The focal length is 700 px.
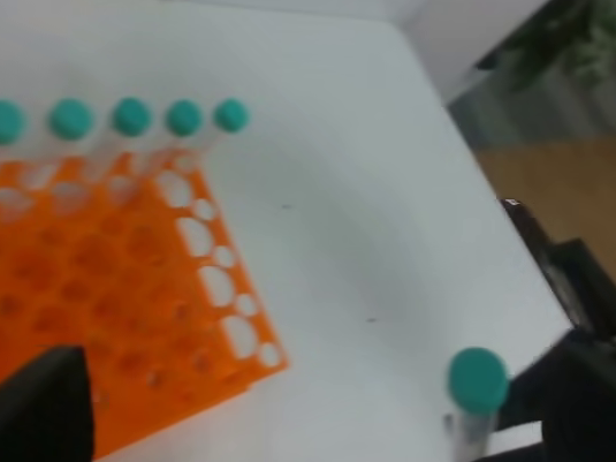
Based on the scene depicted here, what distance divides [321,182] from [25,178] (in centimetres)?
27.3

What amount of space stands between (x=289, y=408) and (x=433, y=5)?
0.558 meters

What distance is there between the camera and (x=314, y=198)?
542 mm

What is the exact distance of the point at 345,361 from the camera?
1.566 feet

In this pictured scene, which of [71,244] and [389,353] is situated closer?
[71,244]

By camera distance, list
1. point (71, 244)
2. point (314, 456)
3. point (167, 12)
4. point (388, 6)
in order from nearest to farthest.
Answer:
point (71, 244)
point (314, 456)
point (167, 12)
point (388, 6)

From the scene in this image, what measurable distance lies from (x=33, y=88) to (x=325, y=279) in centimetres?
23.3

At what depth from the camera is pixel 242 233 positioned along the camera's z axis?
18.83 inches

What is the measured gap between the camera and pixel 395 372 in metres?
0.500

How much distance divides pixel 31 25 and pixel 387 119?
32.1cm

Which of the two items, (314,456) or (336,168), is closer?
(314,456)

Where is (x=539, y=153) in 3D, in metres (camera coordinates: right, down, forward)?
(0.850, -0.284, 2.587)

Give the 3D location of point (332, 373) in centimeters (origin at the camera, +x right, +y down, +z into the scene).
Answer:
(1.6, 9.5, 46.4)

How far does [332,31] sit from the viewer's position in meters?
0.671

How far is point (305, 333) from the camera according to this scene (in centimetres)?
46.8

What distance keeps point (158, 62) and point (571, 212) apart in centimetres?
225.4

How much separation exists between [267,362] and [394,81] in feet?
1.213

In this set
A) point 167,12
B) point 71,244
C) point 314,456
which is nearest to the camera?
point 71,244

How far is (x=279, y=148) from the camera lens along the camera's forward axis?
54.5 centimetres

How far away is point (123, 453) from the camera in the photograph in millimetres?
349

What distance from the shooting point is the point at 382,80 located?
0.679m

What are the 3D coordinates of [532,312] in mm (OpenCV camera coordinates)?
(202, 74, 637)

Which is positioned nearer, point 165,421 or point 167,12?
point 165,421
